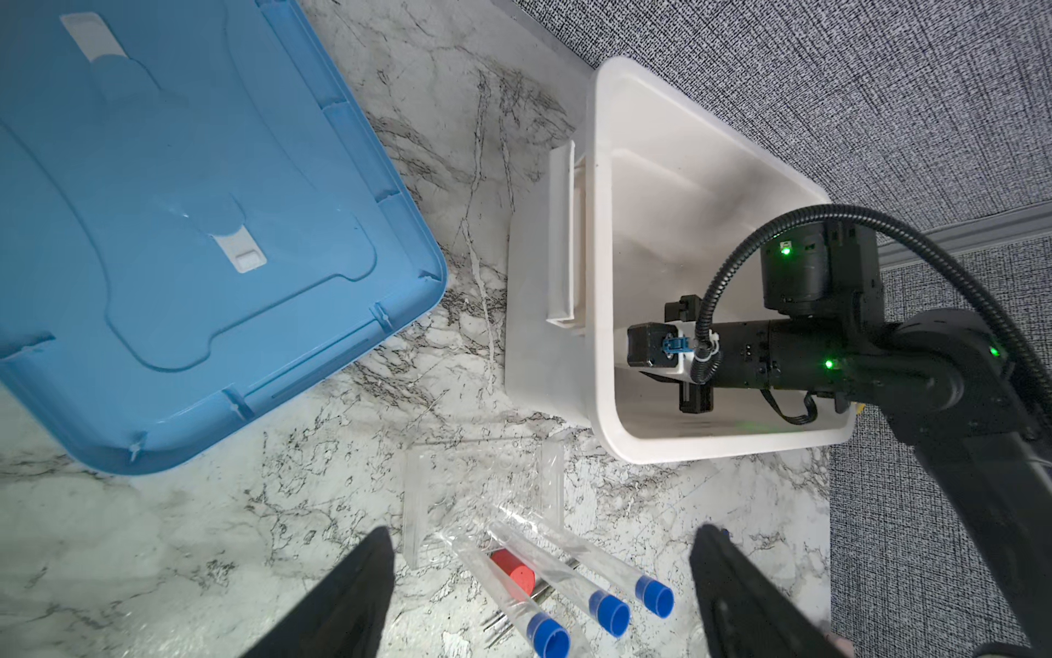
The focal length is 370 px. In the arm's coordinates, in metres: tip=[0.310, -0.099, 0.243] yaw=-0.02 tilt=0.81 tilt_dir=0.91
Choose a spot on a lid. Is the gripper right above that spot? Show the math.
Lid: at (221, 250)
Going straight down, the gripper lands at: (377, 448)
Error right in the picture ≈ -0.108 m
Error up in the picture ≈ 0.129 m
Picture right, in the arm's axes = (cos(yaw), sin(yaw)) = (cos(-0.02), sin(-0.02)) = (1.000, -0.020)
Picture up, in the arm's axes = (-sin(yaw), cos(yaw)) = (0.020, 1.000)
Move = error right × picture right + error up × picture up = -0.108 × (1.000, -0.020) + 0.129 × (0.020, 1.000) = (-0.105, 0.131) m
Target = tip + move = (0.310, -0.099) + (-0.105, 0.131) = (0.205, 0.032) m
Distance to move = √((-0.105)² + 0.131²) = 0.168 m
Lined up (within 0.02 m)? 0.168 ≥ 0.02, so no
